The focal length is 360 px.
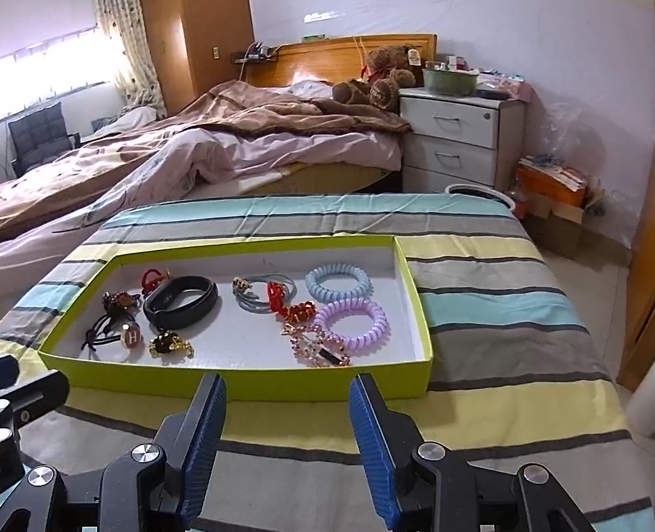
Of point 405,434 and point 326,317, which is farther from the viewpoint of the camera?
point 326,317

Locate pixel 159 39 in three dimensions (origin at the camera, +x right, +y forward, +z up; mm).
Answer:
(-1209, 2157, 1779)

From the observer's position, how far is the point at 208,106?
2.039m

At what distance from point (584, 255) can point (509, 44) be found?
0.963 metres

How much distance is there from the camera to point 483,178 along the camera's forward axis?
3.909 feet

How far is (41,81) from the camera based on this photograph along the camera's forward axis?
74.60 inches

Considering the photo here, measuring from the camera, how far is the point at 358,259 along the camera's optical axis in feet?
1.067

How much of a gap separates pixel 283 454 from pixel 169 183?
76.7 centimetres

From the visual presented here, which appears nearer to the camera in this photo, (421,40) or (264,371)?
(264,371)

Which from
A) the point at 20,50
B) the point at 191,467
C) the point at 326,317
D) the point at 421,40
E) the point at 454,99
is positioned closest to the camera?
the point at 191,467

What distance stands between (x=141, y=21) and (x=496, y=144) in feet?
9.107

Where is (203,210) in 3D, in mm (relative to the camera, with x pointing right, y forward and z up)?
(-170, 480, 79)

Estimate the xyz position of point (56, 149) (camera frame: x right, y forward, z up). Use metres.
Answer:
(-1.896, 1.964, 0.895)

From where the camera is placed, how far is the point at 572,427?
6.79 inches

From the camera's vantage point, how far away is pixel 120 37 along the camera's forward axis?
2.105 metres

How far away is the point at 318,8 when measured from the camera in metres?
1.837

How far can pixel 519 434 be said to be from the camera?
177 millimetres

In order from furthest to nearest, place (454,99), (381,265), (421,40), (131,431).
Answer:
(421,40)
(454,99)
(381,265)
(131,431)

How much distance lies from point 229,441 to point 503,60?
1.740 meters

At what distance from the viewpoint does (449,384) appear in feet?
0.707

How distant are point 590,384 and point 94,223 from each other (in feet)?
2.755

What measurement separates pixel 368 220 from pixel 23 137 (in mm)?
2769
